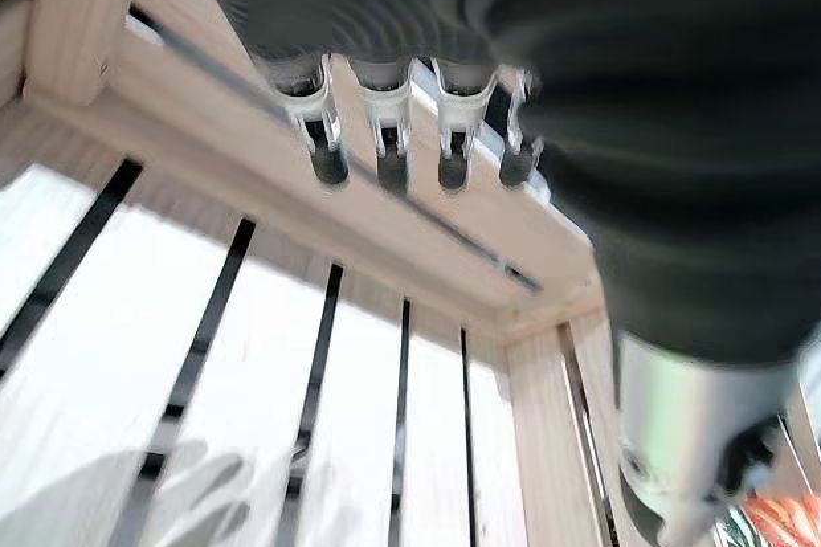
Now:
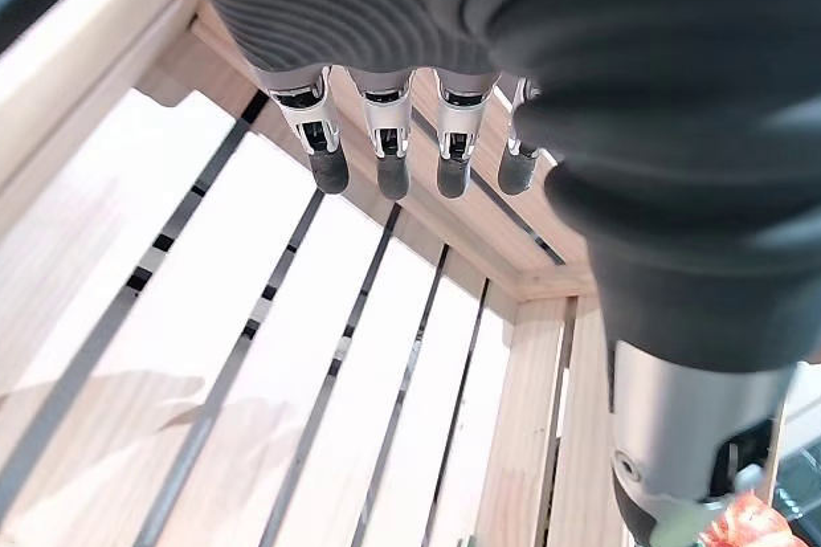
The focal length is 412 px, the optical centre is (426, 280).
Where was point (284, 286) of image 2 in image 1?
[194, 400]
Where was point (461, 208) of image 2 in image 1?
[414, 251]
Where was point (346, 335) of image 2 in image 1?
[301, 442]
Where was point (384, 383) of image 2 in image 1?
[371, 488]
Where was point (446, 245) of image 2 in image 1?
[406, 297]
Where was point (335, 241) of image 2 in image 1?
[265, 320]
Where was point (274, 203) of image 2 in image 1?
[169, 287]
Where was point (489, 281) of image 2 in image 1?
[464, 329]
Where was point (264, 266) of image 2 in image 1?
[163, 374]
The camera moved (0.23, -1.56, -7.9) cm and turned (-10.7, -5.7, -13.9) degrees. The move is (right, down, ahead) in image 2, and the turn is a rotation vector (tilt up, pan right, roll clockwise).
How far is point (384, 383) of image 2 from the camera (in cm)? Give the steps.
In image 1: (371, 488)
Lens distortion: small
Without the rotation = (371, 488) rotated by (10.7, 5.7, 13.9) degrees = (379, 385)
Disparity in x = 379 - 384 = -5 px, too small to triangulate
Depth ~ 39.0 cm
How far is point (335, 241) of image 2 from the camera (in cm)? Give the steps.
In image 1: (265, 320)
Lens distortion: small
Without the rotation = (265, 320) rotated by (10.7, 5.7, 13.9) degrees = (314, 209)
Disparity in y = 209 - 241 = -32 px
Pixels from centre = 209 - 280 = -71 px
Depth = (focal length * move down - pixels from centre * move ahead) / disparity = (412 * (-1.56) - (-71) * (-7.9)) / (-32) = (-642.72 - 560.9) / (-32) = -1203.62 / (-32) = 37.6 cm
